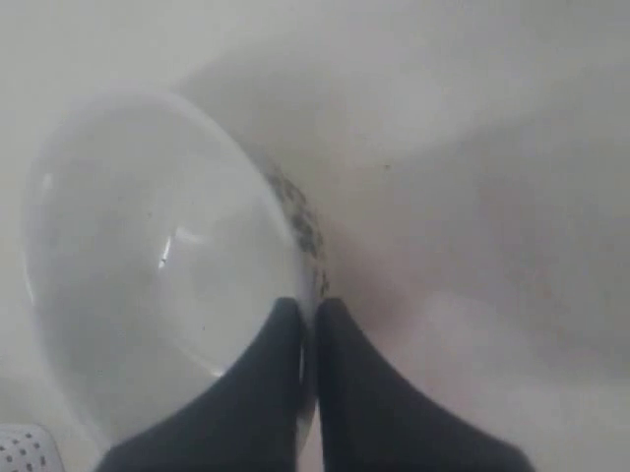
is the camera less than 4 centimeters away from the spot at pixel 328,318 no
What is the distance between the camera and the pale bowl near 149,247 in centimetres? From where the picture was taken, the pale bowl near 149,247 is about 19.2 centimeters away.
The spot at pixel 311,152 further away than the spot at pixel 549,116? yes
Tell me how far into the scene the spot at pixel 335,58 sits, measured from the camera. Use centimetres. From the lens, the spot at pixel 335,58 is about 17.1 centimeters away.
